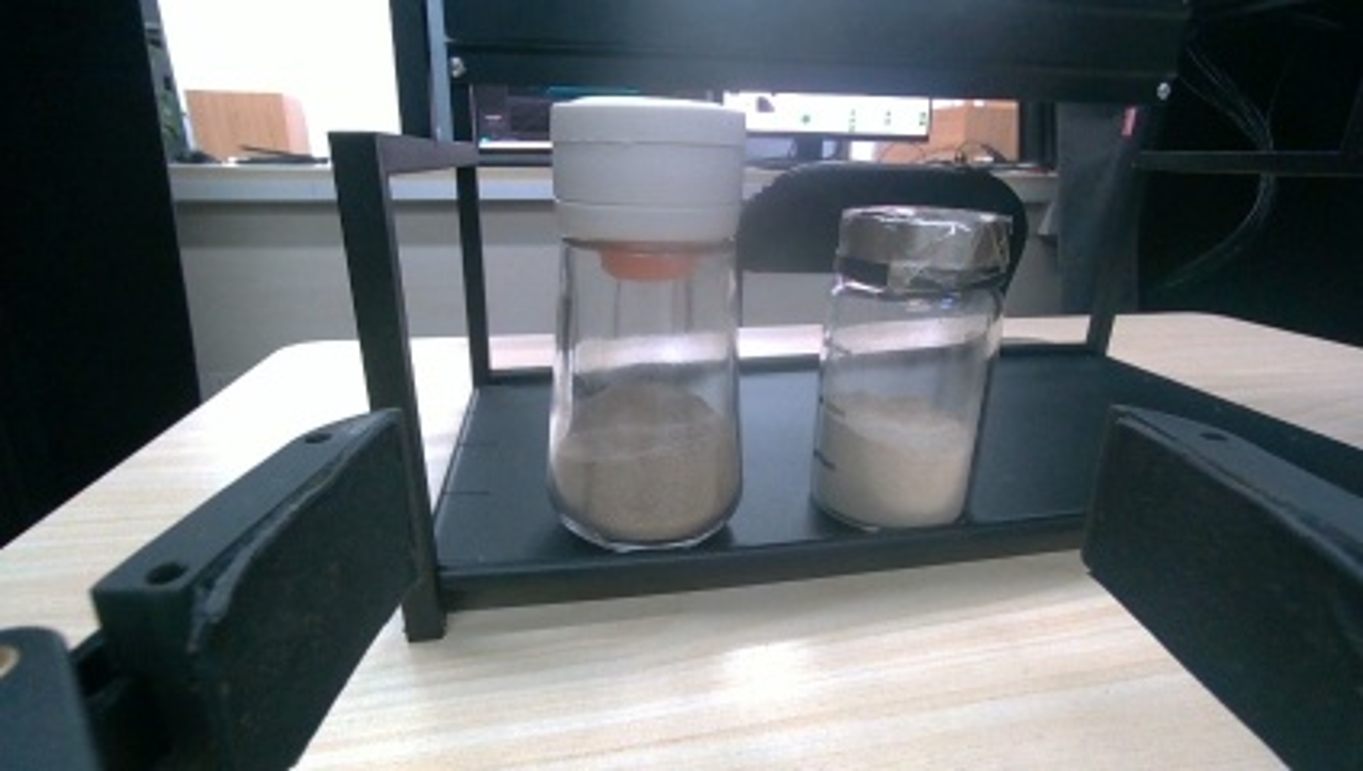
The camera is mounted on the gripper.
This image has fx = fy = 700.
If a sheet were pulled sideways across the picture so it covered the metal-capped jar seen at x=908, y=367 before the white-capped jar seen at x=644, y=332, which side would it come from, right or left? right
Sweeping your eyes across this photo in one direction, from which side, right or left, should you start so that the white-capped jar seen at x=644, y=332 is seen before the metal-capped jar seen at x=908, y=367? left
